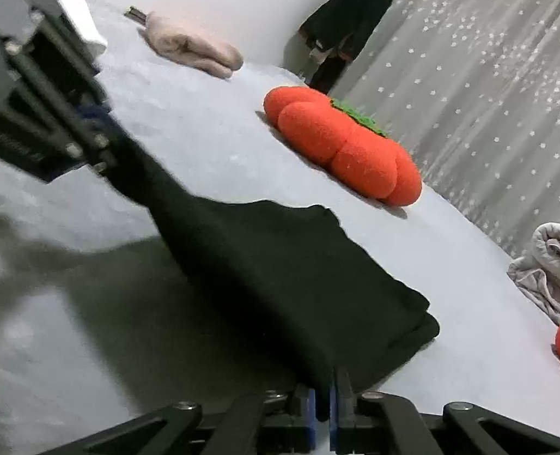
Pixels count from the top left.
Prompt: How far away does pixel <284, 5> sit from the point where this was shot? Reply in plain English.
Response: Estimated at 243.5 cm.

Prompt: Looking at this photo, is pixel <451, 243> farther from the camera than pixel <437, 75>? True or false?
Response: False

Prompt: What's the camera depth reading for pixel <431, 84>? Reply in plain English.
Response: It's roughly 254.7 cm from the lens.

